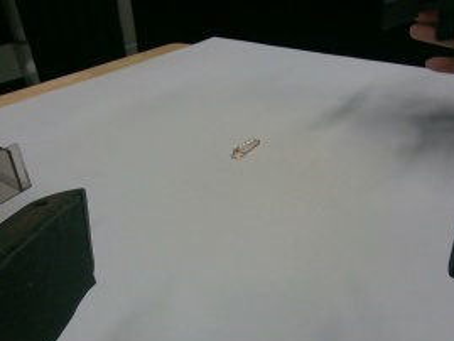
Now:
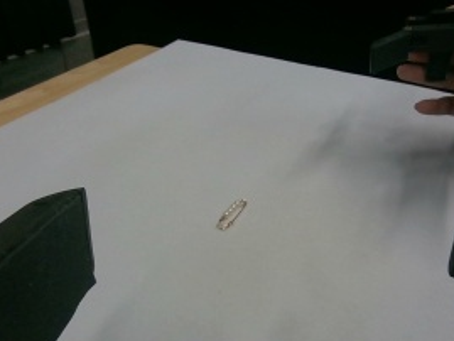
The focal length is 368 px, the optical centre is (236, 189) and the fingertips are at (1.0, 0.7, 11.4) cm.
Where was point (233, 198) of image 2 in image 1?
[247, 137]
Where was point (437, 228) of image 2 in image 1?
[452, 175]
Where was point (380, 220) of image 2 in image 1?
[391, 162]
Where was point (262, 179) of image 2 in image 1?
[277, 128]
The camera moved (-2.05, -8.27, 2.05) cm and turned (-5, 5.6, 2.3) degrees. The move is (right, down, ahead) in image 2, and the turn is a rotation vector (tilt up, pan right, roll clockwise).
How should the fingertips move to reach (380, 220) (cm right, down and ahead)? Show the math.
In image 1: (391, 162)
Lens distortion: small
Without the rotation = (391, 162) rotated by (5, -5.6, -2.3) degrees = (350, 126)
Disparity in y = 126 − 220 = -94 px
Pixels from centre = 126 − 189 = -63 px
Depth = (focal length × move down − pixels from centre × move ahead) ÷ disparity = (368 × (-8.27) − (-63) × 2.05) ÷ (-94) = (-3043.36 − (-129.15)) ÷ (-94) = -2914.21 ÷ (-94) = 31.0 cm
Right of the camera = (x − centre x) × depth ÷ focal length = (380 − 236) × 31.0 ÷ 368 = 12.1 cm
Down from the camera = (y − centre y) × depth ÷ focal length = (220 − 189) × 31.0 ÷ 368 = 2.6 cm
Offset = (right, down, depth) − fingertips = (12.1, 2.6, 31.0) − (1.0, 0.7, 11.4) = (11.1, 1.9, 19.6) cm
Would the fingertips close on that exact spot? no
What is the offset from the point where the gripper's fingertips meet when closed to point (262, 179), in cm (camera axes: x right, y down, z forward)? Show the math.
In image 1: (277, 128)
Lens distortion: small
Without the rotation = (277, 128) rotated by (5, -5.6, -2.3) degrees = (238, 94)
Disparity in y = 94 − 179 = -85 px
Pixels from centre = 94 − 189 = -95 px
Depth = (focal length × move down − pixels from centre × move ahead) ÷ disparity = (368 × (-8.27) − (-95) × 2.05) ÷ (-85) = (-3043.36 − (-194.75)) ÷ (-85) = -2848.61 ÷ (-85) = 33.5 cm
Right of the camera = (x − centre x) × depth ÷ focal length = (262 − 236) × 33.5 ÷ 368 = 2.4 cm
Down from the camera = (y − centre y) × depth ÷ focal length = (179 − 189) × 33.5 ÷ 368 = -0.9 cm
Offset = (right, down, depth) − fingertips = (2.4, -0.9, 33.5) − (1.0, 0.7, 11.4) = (1.4, -1.6, 22.1) cm
Would the fingertips close on that exact spot? no
